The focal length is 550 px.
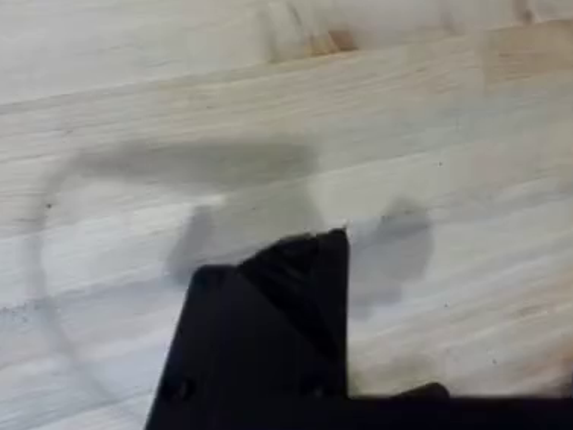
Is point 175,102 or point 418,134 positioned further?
point 418,134

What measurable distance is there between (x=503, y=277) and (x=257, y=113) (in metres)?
0.256

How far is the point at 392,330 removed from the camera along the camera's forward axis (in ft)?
1.511

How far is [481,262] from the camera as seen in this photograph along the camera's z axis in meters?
0.469

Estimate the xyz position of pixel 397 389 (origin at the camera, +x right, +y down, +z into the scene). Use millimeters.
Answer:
(95, 148, 466)

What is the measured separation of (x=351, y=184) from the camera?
449 millimetres

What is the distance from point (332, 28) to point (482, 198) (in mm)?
192

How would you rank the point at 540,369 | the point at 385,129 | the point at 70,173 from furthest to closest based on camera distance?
the point at 540,369
the point at 385,129
the point at 70,173

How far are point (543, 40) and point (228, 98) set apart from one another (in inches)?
11.09

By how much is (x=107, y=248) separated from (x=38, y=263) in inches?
1.83

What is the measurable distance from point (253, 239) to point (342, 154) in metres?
0.099

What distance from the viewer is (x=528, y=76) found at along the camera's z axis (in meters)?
0.467

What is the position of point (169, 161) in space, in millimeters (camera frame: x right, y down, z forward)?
(-87, -40, 427)

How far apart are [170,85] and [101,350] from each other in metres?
0.202

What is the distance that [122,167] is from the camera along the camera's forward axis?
1.389 ft

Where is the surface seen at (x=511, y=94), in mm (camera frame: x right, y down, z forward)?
(197, -105, 466)

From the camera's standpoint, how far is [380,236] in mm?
455

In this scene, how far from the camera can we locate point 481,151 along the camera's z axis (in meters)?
0.464

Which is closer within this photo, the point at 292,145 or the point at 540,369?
the point at 292,145

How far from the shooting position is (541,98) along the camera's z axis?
1.542 feet

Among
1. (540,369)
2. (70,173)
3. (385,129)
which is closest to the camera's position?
(70,173)

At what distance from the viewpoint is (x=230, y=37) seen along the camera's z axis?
0.429 meters

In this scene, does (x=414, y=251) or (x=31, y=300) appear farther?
(x=414, y=251)
